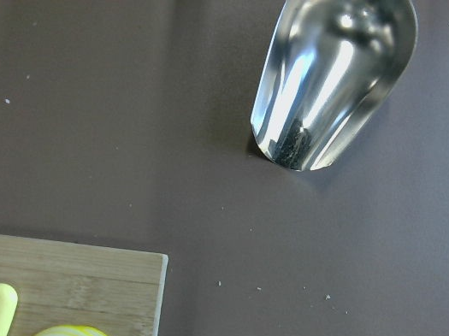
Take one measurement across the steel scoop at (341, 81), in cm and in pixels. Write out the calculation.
Physical size ≈ 9.5 cm
Edge pixels: (265, 60), (387, 95)
Size in pixels = sqrt((387 - 265)^2 + (95 - 60)^2) = 127 px
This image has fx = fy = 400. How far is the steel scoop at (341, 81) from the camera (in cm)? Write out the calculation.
Depth = focal length * physical size / size in pixels = 400 * 9.5 / 127 = 29.9 cm
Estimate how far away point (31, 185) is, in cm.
28.7
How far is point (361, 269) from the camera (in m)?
0.300
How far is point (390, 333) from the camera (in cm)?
29.6
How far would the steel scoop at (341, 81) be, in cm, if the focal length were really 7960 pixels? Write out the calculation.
Depth = focal length * physical size / size in pixels = 7960 * 9.5 / 127 = 595.4 cm
